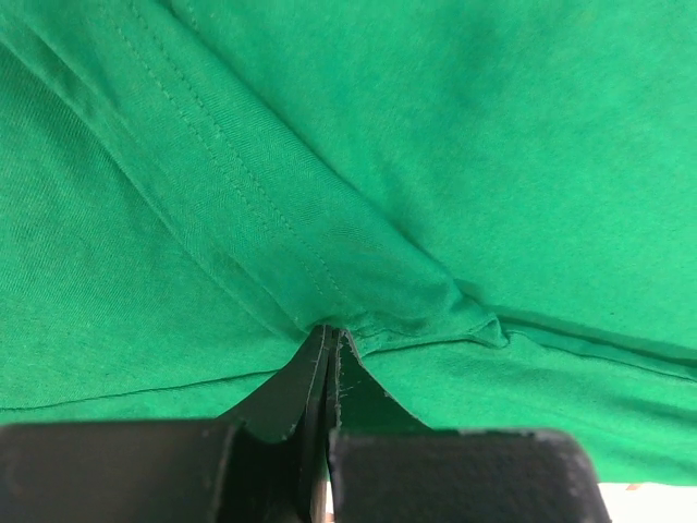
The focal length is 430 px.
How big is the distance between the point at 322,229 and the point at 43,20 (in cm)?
8.4

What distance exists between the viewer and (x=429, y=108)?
0.126 m

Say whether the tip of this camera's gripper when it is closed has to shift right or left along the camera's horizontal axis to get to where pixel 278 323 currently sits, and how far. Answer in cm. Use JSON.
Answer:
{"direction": "left", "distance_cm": 1.9}

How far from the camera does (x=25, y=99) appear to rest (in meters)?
0.104

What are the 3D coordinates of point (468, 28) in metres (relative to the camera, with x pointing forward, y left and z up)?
(0.117, -0.031, 0.065)

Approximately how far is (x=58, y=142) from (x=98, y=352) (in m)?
0.071

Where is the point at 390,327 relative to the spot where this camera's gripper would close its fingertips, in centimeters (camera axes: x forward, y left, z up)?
(1.0, -2.1, 0.1)

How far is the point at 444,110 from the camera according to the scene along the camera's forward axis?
12.7 centimetres

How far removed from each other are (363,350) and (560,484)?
130 mm

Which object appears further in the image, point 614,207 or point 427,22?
point 614,207

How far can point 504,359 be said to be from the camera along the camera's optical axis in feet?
0.561

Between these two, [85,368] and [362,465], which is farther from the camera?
[85,368]

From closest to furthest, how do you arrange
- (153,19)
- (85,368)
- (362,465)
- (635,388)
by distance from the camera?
(362,465) → (153,19) → (85,368) → (635,388)

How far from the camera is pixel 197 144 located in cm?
11.7

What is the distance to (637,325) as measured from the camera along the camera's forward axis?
0.606 ft

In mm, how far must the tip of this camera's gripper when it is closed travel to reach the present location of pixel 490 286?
63

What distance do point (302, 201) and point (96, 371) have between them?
0.311 feet

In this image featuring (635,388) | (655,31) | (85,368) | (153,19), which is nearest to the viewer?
(153,19)

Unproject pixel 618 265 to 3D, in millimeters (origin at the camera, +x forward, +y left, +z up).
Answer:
(166, -104, 0)

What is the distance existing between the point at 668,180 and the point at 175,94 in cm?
16.4

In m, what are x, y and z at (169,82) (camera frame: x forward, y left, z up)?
(0.107, 0.048, 0.047)

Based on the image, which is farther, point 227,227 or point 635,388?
point 635,388

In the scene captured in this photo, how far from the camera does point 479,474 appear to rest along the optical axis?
0.031m

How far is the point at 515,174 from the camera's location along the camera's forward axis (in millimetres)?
139

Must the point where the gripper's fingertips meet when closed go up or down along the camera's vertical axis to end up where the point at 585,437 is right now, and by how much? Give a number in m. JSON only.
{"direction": "down", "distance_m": 0.059}

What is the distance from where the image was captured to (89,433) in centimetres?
3.3

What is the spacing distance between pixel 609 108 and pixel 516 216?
4.3 cm
